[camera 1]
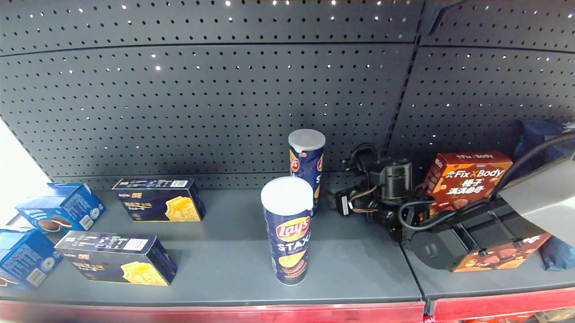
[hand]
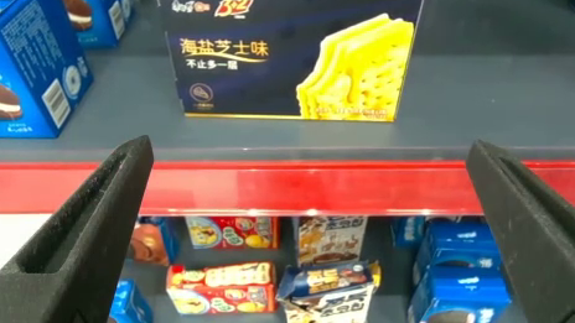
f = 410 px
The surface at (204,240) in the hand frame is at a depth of 70 cm.
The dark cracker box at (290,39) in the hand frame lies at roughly 27 cm from the camera.
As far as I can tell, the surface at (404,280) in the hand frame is 67 cm from the camera.
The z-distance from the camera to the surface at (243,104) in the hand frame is 32 cm.
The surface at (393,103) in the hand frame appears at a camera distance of 31 cm.
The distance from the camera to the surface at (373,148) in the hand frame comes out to 30 cm.
